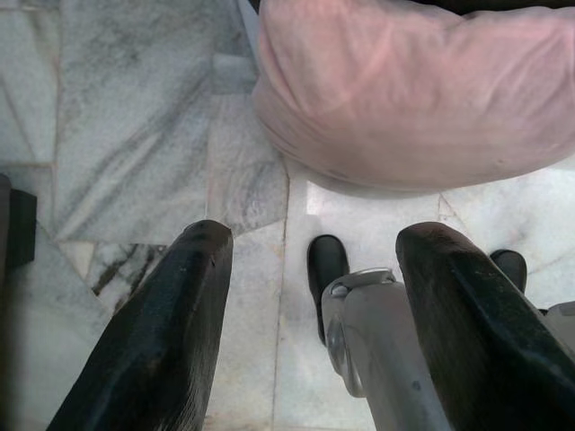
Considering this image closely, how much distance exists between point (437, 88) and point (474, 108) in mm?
43

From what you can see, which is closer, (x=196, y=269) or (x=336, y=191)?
(x=196, y=269)

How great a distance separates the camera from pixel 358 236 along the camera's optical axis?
642 millimetres

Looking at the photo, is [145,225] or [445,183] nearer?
[445,183]

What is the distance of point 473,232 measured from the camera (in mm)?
633

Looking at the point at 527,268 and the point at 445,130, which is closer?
the point at 445,130

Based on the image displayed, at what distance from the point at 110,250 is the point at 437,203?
23.62 inches

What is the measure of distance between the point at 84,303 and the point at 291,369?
400mm

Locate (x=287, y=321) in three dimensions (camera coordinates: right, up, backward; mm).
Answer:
(-4, -191, -646)

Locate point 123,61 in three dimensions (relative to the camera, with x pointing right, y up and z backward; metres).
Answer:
(-0.313, 0.288, -0.678)

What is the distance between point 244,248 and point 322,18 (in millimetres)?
428

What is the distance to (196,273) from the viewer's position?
7.0 centimetres

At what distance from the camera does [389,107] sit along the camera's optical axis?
13.43 inches

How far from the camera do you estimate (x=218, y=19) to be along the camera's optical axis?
666 millimetres

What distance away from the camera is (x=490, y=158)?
0.388m

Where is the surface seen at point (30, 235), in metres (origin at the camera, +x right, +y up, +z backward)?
(-0.475, -0.038, -0.658)

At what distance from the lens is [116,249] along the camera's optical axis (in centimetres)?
66.7

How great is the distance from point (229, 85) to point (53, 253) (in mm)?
454

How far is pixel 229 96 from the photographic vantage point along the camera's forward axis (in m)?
0.659

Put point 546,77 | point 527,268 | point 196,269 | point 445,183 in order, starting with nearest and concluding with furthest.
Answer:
point 196,269 < point 546,77 < point 445,183 < point 527,268

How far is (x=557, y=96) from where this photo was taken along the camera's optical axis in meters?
0.327

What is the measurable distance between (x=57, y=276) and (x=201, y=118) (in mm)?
398

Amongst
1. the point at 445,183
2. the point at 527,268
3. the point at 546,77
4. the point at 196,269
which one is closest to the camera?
the point at 196,269
